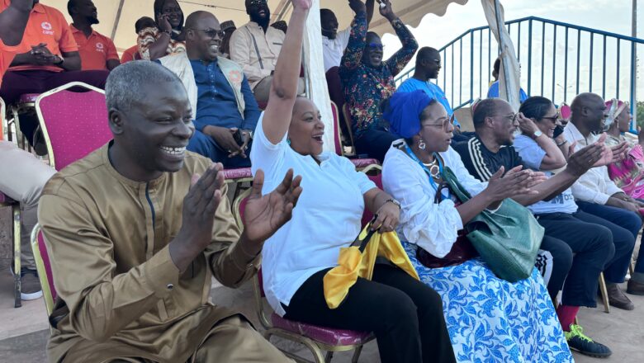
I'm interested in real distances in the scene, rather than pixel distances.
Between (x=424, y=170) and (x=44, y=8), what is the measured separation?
3323mm

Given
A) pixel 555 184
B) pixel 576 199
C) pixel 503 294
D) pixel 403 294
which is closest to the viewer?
pixel 403 294

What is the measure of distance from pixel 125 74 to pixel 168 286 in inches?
25.7

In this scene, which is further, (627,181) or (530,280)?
(627,181)

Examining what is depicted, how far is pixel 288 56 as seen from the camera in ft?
7.77

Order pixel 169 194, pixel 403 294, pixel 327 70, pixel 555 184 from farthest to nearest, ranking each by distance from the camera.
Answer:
pixel 327 70 → pixel 555 184 → pixel 403 294 → pixel 169 194

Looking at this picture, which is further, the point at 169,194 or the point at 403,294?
the point at 403,294

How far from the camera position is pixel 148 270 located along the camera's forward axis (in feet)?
4.52

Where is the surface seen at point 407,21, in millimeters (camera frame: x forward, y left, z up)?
(7496, -1240, 2331)

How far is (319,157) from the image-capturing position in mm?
2637

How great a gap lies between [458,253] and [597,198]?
7.46 feet

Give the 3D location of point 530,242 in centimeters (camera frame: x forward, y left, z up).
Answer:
(278, -112, -33)

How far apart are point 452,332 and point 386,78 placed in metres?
2.99

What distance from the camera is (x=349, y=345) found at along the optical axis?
2.12 meters

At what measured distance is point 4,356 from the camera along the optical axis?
2.48 meters

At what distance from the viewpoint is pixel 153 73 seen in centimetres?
155

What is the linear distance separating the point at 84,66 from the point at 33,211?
253 cm

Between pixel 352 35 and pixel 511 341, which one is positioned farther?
pixel 352 35

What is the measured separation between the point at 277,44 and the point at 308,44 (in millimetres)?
1629

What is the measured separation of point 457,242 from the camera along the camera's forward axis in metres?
2.81

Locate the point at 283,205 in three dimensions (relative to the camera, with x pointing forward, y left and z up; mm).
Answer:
(1557, 116, -71)

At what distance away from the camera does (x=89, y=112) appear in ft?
10.1

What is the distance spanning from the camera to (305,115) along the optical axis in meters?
2.58
